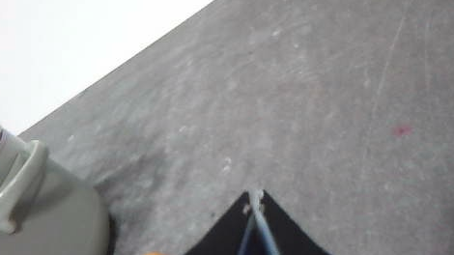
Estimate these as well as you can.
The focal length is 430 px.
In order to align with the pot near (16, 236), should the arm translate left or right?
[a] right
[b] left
b
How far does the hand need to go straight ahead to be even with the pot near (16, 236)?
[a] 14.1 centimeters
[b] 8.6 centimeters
a
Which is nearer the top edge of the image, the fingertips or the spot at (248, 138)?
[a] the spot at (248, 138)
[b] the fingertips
a
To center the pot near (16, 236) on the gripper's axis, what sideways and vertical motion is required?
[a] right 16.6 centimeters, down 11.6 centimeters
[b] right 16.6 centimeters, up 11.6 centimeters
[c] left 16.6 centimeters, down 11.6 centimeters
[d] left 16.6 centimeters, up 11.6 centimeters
c
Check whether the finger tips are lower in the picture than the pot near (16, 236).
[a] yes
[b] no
b
